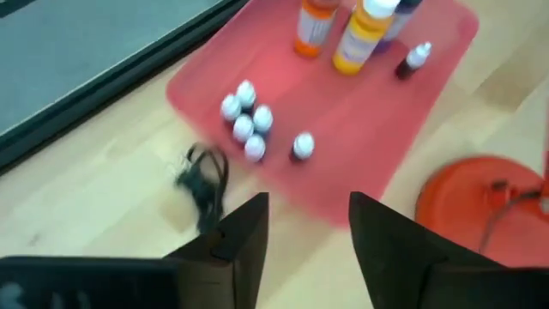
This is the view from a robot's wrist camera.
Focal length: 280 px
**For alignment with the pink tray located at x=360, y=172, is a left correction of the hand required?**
no

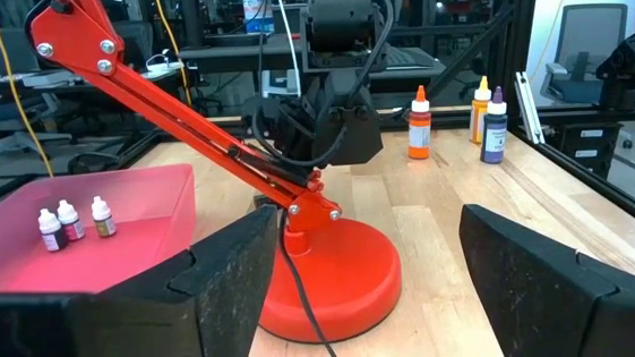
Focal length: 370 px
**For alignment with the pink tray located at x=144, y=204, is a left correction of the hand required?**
yes

